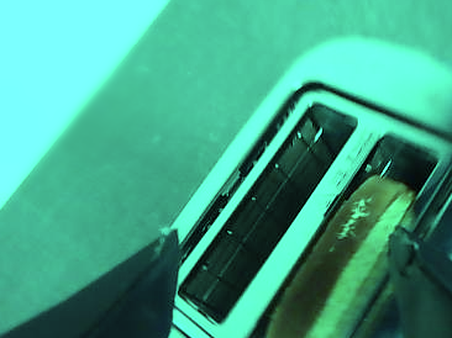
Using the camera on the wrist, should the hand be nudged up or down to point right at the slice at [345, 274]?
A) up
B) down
B
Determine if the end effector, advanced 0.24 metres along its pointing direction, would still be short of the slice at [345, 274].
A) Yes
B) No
B
